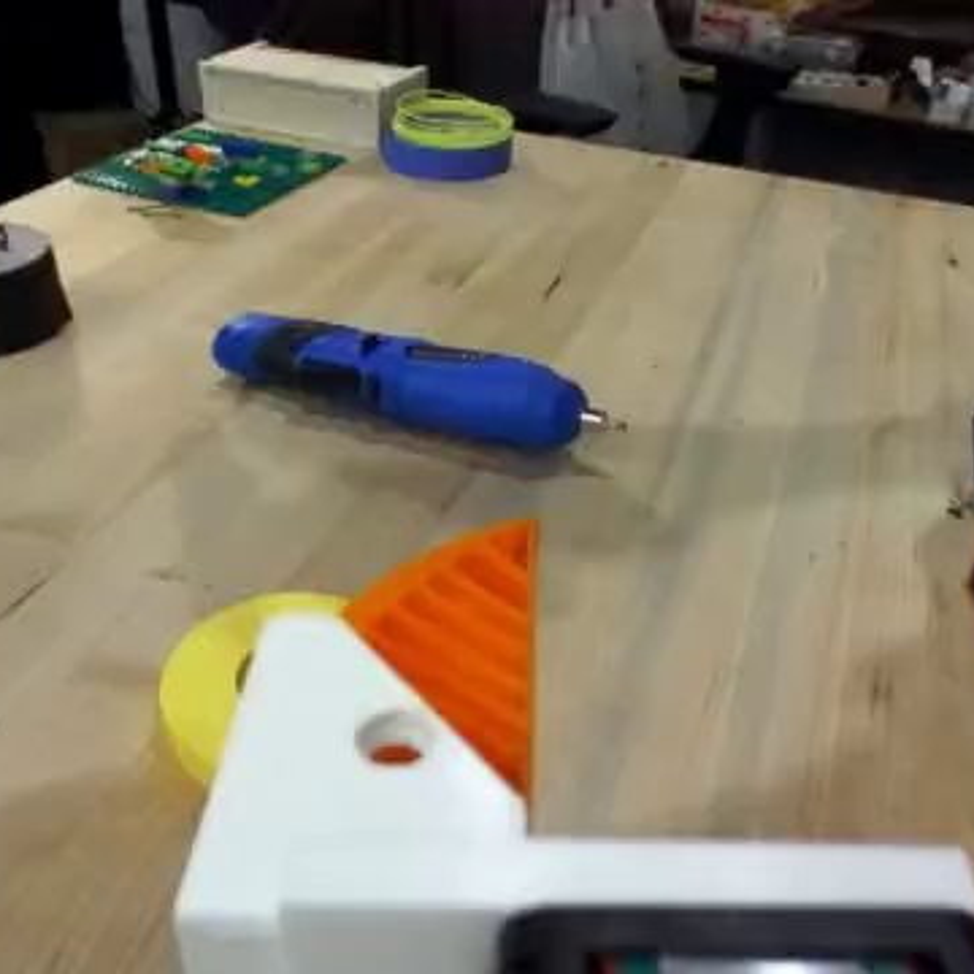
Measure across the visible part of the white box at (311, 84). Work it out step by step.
Real size ≈ 8.0 cm
Endpoints: (303, 136), (316, 56)
Size in pixels = √((316 - 303)² + (136 - 56)²) = 81 px
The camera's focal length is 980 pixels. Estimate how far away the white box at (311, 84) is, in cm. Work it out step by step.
Depth = focal length · real size / size in pixels = 980 · 8.0 / 81 = 96.8 cm
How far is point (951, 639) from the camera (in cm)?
42.0
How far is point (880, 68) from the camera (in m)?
1.837
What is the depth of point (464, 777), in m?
0.128
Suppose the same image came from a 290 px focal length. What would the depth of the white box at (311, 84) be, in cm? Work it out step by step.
Depth = focal length · real size / size in pixels = 290 · 8.0 / 81 = 28.6 cm
